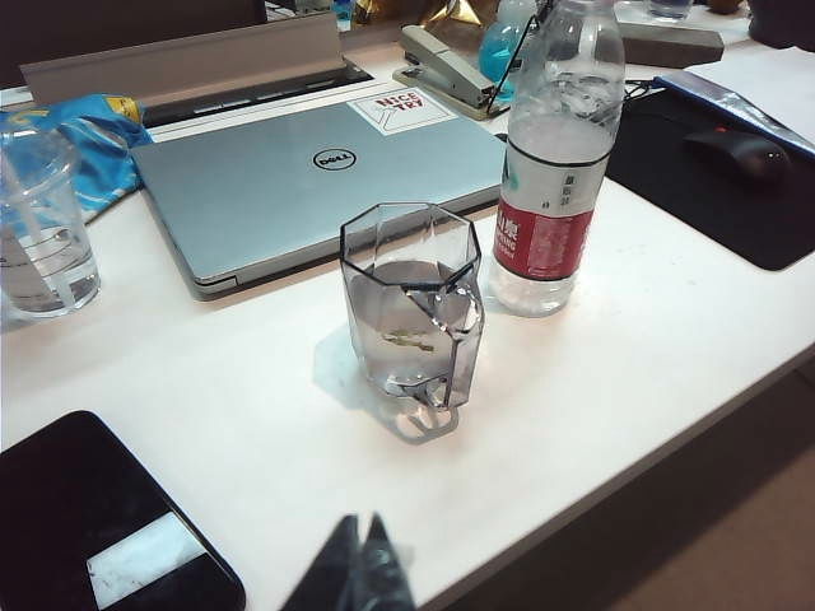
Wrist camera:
Does the TCP fall short of the mug after 16 in along its heading? Nope
How far left or right of the fingertips is the closed silver laptop, in inches? 4.0 in left
How far must you still advance to be level with the closed silver laptop, in inches? Around 16.6 in
